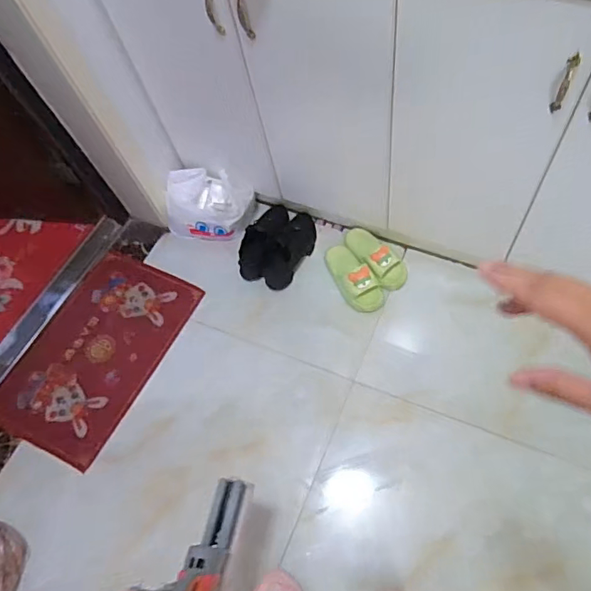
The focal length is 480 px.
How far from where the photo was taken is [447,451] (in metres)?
1.33

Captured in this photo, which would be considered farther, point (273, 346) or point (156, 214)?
point (156, 214)

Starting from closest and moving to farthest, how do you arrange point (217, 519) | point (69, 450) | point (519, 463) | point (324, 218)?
1. point (217, 519)
2. point (519, 463)
3. point (69, 450)
4. point (324, 218)

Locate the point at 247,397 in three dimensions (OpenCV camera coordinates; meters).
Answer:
(-0.131, 0.291, 1.431)

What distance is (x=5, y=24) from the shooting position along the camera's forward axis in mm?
1186

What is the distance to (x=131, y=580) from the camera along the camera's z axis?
1230 mm

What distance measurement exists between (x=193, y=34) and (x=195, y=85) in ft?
0.49

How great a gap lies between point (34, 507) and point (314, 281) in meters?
0.99

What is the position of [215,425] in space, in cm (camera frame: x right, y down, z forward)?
(-21.4, 35.9, 139.7)

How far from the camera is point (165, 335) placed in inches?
62.80

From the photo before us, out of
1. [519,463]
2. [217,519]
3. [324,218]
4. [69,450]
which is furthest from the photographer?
[324,218]

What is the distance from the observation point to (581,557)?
1.18m

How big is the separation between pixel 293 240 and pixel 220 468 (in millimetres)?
732

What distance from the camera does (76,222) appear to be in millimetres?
1932

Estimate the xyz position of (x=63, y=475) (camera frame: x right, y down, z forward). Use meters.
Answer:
(-0.620, 0.489, 1.423)

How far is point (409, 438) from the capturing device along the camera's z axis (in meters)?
1.34

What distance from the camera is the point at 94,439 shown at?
4.837ft

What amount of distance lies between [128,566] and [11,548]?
30.5 centimetres

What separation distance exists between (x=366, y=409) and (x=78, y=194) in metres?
1.26

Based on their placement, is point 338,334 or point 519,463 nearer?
point 519,463

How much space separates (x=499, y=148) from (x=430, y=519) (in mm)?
966

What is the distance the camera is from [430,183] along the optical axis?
1188 millimetres

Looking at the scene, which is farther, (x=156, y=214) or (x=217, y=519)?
(x=156, y=214)
